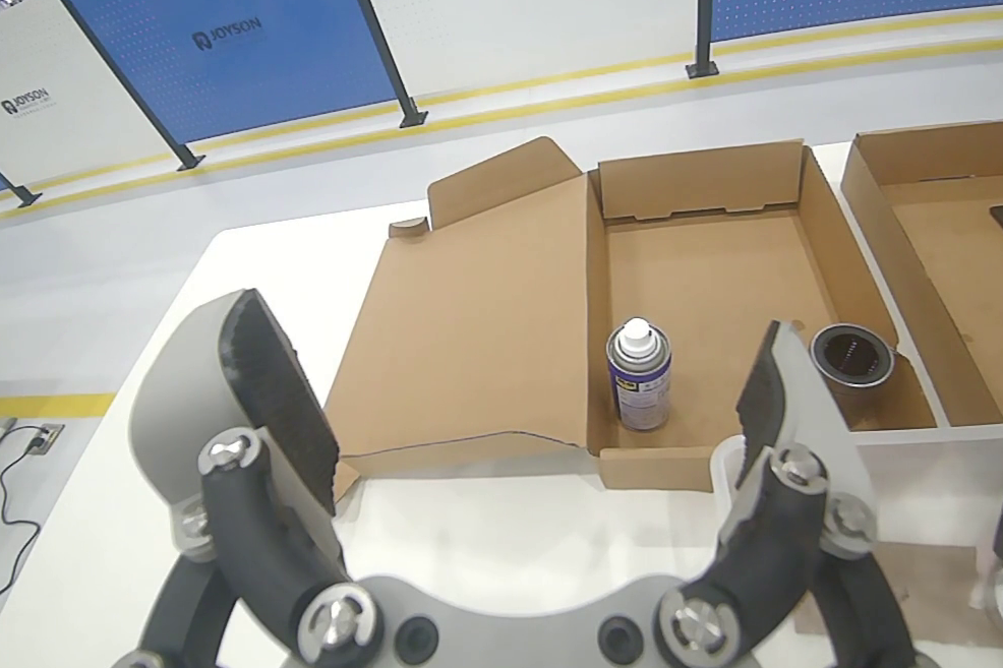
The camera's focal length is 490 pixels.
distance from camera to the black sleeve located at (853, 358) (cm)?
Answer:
approx. 33.0 cm
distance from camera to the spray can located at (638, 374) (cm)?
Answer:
approx. 32.5 cm
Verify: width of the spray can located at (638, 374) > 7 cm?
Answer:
no
